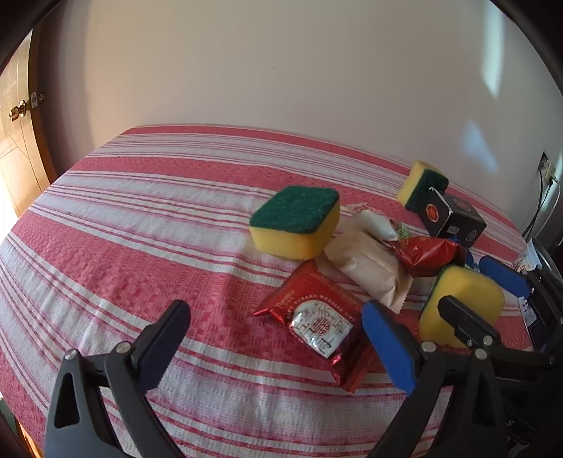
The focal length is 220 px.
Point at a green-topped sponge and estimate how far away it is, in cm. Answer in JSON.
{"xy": [296, 222], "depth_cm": 15.7}
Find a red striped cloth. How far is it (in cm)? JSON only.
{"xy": [141, 226], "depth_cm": 17.6}
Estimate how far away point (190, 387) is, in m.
0.096
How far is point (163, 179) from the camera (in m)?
0.232
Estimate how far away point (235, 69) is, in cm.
30.8
